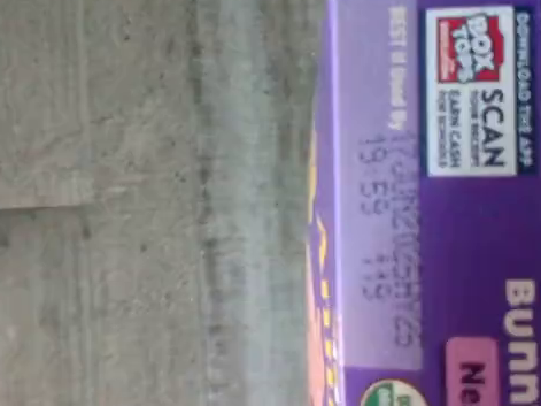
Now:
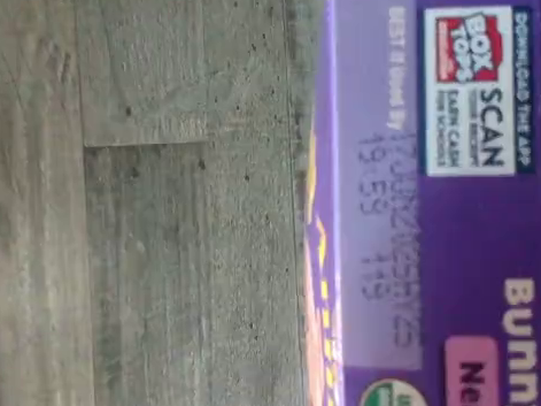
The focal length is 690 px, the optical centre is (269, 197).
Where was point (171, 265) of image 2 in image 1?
[50, 354]
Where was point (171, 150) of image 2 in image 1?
[49, 215]
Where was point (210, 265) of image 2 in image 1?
[98, 355]
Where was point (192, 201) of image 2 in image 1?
[75, 277]
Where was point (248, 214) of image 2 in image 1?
[144, 292]
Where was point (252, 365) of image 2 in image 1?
out of view
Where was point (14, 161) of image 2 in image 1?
out of view
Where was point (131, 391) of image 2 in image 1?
out of view
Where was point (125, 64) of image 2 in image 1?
out of view
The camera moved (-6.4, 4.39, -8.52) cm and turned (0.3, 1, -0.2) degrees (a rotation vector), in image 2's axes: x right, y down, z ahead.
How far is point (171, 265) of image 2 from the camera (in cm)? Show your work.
In image 1: (50, 354)
Lens distortion: small
Without the rotation = (50, 354) rotated by (-0.3, -1, 0.2) degrees = (36, 358)
Shift in x = 36 - 171 = -135 px
Pixels from centre = 36 - 269 = -233 px
Depth = (focal length * move right - pixels from centre * move ahead) / shift = (690 * (-6.4) - (-233) * (-8.52)) / (-135) = (-4416 - 1985.16) / (-135) = -6401.16 / (-135) = 47.4 cm
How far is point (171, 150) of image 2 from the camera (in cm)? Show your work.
In image 1: (49, 215)
Lens distortion: small
Without the rotation = (49, 215) rotated by (-0.3, -1, 0.2) degrees = (36, 218)
Shift in x = 36 - 171 = -135 px
Pixels from centre = 36 - 269 = -233 px
Depth = (focal length * move right - pixels from centre * move ahead) / shift = (690 * (-6.4) - (-233) * (-8.52)) / (-135) = (-4416 - 1985.16) / (-135) = -6401.16 / (-135) = 47.4 cm
